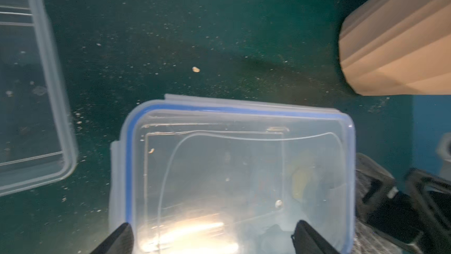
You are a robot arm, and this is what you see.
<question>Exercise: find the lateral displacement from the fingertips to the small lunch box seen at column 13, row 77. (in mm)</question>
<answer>163 mm left.</answer>
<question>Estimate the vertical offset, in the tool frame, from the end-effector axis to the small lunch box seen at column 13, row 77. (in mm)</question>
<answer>56 mm up.</answer>
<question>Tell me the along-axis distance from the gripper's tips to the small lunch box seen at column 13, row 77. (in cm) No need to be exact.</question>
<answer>8 cm.</answer>
